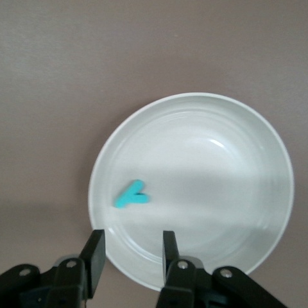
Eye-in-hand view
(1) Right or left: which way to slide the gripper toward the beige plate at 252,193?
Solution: right
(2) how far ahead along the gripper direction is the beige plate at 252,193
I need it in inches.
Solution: 3.7
